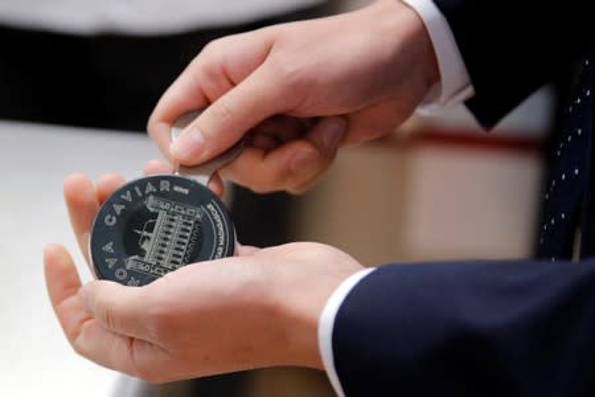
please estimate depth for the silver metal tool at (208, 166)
The camera is 78.0 centimeters from the silver metal tool at (208, 166).
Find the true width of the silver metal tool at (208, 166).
About 4.2 centimeters, judging by the image.
